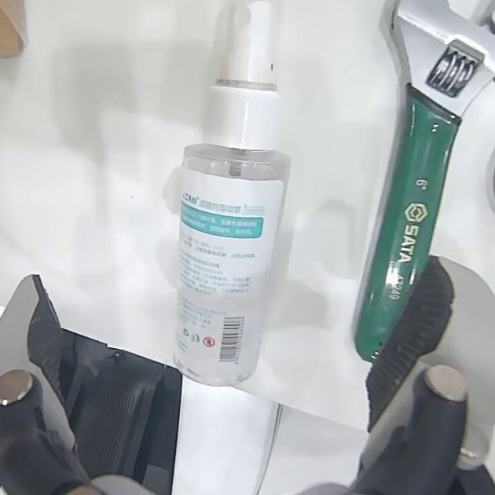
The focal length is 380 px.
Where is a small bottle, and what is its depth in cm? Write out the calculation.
Position in the image: (234, 177)
Edges: (181, 179), (283, 195)
Apparent size = √((283 - 181)² + (195 - 179)²) = 103 px
Real size ≈ 3.7 cm
Depth = focal length × real size / apparent size = 380 × 3.7 / 103 = 13.7 cm
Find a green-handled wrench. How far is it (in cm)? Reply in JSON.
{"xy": [451, 56], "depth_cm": 11.9}
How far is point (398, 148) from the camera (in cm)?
13.7
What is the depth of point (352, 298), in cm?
16.8
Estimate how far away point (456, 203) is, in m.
0.142
